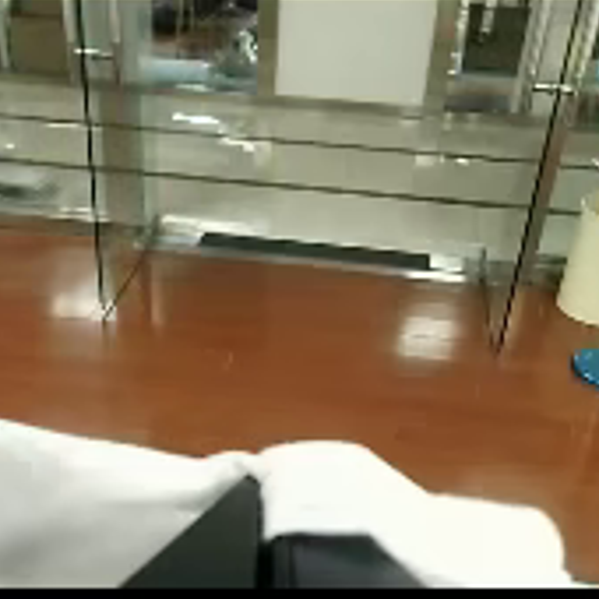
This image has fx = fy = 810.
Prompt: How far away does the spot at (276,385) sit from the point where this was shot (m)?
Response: 2.002

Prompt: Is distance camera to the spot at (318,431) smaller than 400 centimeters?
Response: Yes.

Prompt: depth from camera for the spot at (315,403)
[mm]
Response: 1949

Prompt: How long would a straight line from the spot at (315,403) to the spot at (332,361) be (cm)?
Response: 20.4

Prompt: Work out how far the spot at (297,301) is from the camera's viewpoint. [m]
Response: 2.399

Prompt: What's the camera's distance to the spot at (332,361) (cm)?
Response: 212.6

